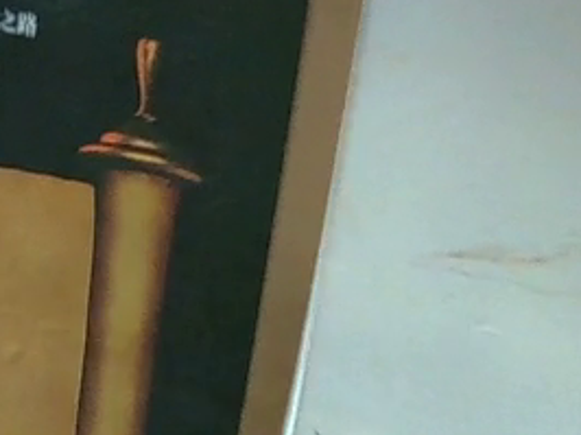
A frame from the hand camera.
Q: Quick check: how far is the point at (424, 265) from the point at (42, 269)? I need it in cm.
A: Somewhere around 5.7 centimeters.
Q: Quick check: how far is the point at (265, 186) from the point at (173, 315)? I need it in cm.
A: Somewhere around 2.3 centimeters.
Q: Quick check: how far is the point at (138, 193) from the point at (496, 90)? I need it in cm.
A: Somewhere around 5.3 centimeters.
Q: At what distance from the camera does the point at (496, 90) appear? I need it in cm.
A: Its depth is about 12.5 centimeters.
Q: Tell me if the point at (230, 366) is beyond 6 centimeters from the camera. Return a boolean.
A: true
